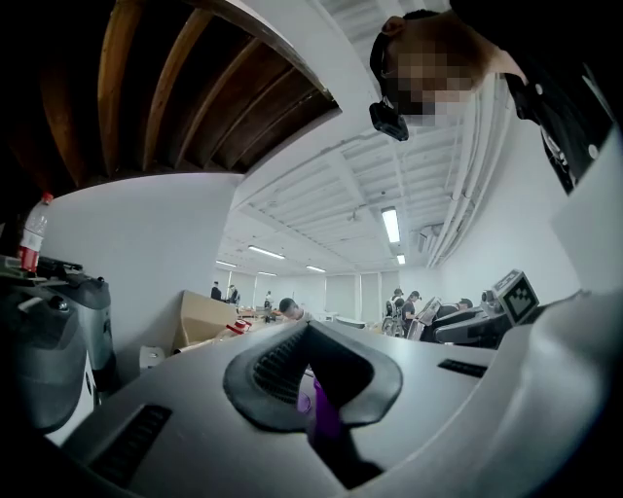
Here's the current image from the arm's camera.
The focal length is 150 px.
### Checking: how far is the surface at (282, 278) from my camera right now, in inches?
Roughly 215.3 in from the viewpoint.

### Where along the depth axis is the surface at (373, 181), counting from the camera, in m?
Somewhere near 1.685 m.

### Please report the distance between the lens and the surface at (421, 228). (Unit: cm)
It's 255.0 cm away.

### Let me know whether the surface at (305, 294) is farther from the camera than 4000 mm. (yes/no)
yes

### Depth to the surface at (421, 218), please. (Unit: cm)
225.6 cm, roughly.

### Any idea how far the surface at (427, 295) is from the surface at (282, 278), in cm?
501.7 cm or so.

